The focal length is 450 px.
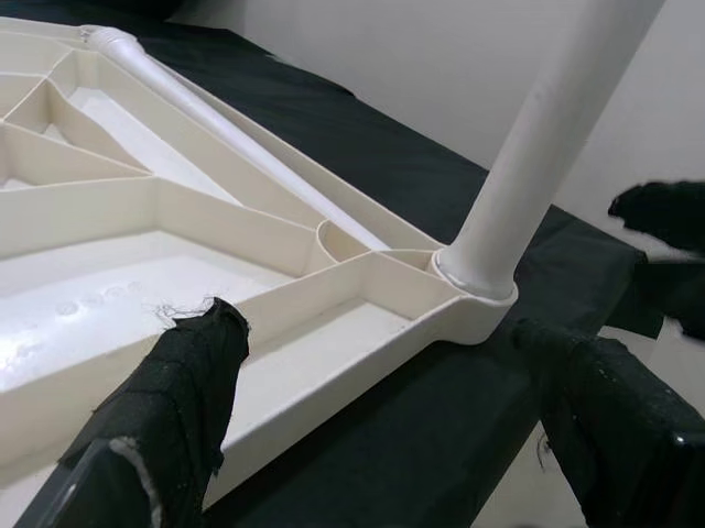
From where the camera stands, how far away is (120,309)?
229 mm

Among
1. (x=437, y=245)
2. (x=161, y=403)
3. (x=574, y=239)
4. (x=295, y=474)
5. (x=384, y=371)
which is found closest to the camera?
(x=161, y=403)

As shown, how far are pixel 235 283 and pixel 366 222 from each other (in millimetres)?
105

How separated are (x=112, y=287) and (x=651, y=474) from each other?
24.6 centimetres

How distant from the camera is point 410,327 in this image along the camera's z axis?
22.5 cm

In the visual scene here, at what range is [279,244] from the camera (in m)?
0.281

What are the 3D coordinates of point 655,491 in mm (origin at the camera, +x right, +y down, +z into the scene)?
(43, 32, 64)

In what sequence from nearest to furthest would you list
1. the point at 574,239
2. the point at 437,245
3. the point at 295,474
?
1. the point at 295,474
2. the point at 437,245
3. the point at 574,239

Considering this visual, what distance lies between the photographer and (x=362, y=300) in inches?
10.95

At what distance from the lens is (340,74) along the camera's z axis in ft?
2.725

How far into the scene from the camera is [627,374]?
73mm

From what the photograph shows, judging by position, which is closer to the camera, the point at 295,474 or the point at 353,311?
the point at 295,474

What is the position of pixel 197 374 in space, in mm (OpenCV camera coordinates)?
(-26, 19, 75)

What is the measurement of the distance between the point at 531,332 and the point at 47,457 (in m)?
0.162

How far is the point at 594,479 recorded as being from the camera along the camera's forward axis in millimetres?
75

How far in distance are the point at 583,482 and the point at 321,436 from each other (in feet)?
0.447

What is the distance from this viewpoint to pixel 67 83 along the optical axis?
0.418m

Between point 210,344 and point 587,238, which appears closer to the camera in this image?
point 210,344

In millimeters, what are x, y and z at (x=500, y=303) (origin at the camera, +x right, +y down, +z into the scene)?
(87, 24, 270)

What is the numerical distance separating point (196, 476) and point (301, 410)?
10.4 cm

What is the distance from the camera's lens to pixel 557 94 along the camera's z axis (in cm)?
21.8

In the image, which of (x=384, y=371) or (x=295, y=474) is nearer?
(x=295, y=474)

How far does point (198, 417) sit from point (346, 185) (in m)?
0.275
